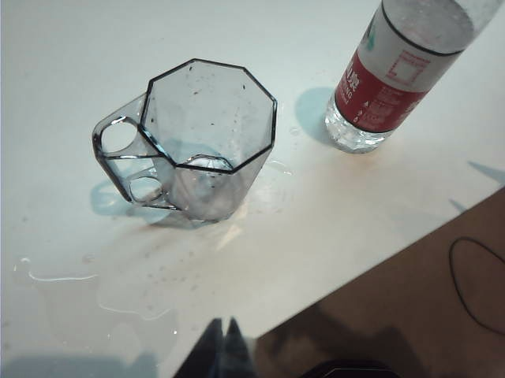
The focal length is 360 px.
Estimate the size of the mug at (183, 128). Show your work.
Actual span: about 10.0 cm
Edge pixels: (148, 85), (241, 200)
Apparent span = sqrt((241 - 148)^2 + (200 - 85)^2) = 148 px
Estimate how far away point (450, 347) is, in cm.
27.6
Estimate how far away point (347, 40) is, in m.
0.397
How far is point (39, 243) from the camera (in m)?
0.261
